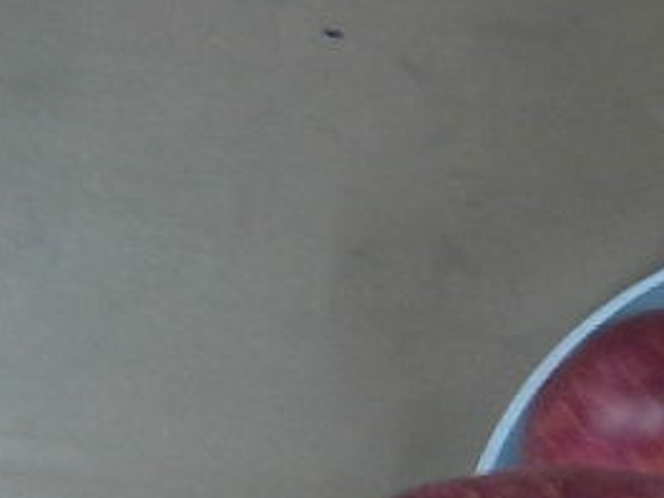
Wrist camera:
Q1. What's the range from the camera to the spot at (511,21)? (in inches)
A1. about 11.1 in

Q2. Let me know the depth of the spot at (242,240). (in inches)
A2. about 11.7 in

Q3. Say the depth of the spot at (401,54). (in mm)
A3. about 285 mm

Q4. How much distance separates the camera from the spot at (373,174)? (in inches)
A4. about 11.5 in

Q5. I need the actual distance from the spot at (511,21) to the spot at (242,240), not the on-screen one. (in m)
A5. about 0.086 m

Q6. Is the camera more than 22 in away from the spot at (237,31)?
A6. no

